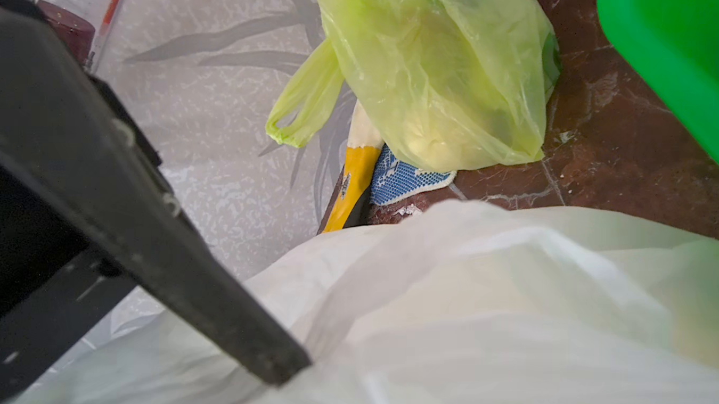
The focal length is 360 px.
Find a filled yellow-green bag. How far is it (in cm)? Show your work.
Pixel: (432, 49)
Edges: (321, 20), (559, 67)
Apparent span = sqrt((559 - 321)^2 + (67 - 20)^2) = 243 px
True span: about 19.5 cm
Distance = focal length * true span / apparent span = 360 * 19.5 / 243 = 28.9 cm
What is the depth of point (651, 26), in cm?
17.8
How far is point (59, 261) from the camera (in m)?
0.093
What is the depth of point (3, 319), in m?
0.083
